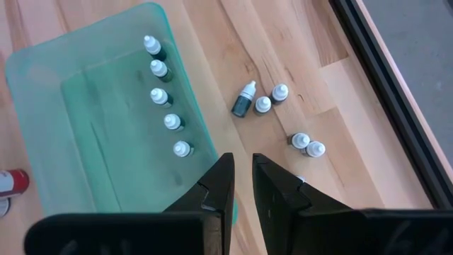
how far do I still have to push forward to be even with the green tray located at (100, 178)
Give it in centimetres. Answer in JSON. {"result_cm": 15.9}
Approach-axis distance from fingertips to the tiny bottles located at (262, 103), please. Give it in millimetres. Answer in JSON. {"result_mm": 159}
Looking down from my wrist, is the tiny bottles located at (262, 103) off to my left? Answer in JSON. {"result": false}
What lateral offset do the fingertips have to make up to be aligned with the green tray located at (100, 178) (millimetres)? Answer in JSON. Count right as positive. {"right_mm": -173}
